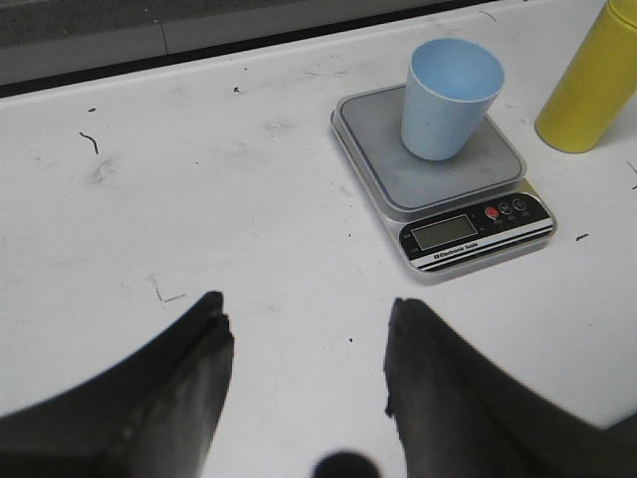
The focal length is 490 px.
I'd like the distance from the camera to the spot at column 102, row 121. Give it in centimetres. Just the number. 49.3
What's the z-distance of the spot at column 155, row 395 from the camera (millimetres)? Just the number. 74
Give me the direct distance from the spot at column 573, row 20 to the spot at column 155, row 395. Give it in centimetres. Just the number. 73.9
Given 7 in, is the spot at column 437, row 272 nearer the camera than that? no
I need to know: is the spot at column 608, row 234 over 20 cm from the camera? yes
